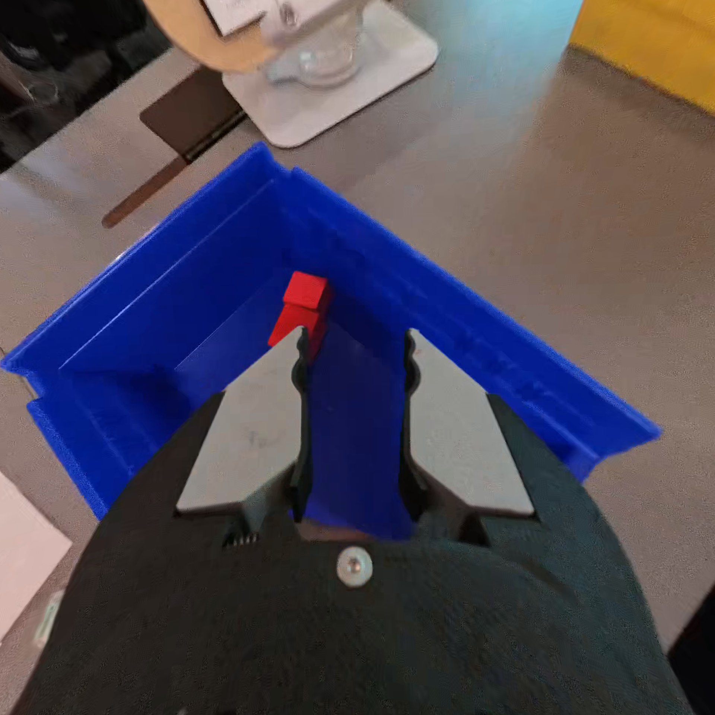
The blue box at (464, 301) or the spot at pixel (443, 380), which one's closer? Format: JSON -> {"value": "spot at pixel (443, 380)"}
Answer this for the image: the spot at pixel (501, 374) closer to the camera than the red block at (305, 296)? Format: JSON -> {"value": true}
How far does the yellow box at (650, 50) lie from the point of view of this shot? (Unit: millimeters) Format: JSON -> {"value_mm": 291}
